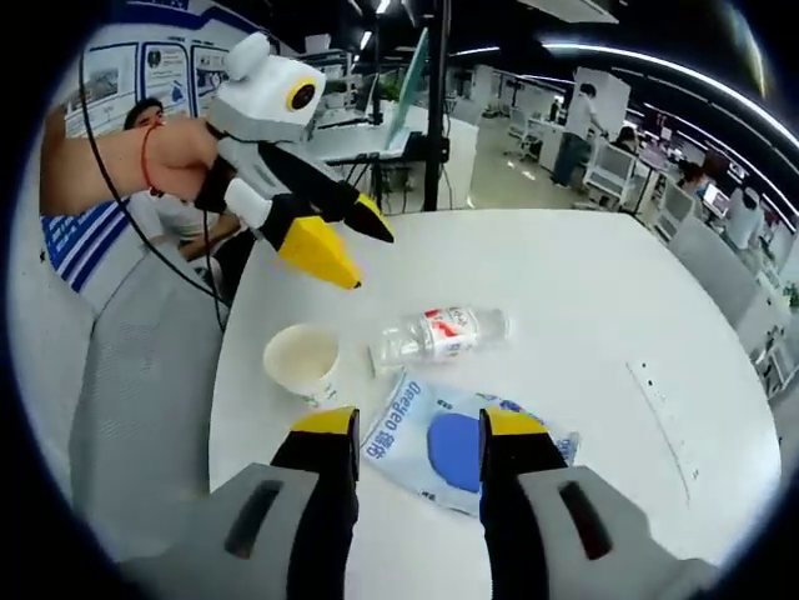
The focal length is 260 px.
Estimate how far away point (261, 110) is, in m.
0.12
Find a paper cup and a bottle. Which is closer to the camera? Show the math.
Paper cup: pixel (301, 356), depth ≈ 21.7 cm
Bottle: pixel (433, 336), depth ≈ 26.6 cm
Compare the depths: 21.7 < 26.6
Closer: paper cup
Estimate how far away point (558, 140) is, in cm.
297.7
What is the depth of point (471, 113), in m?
2.29
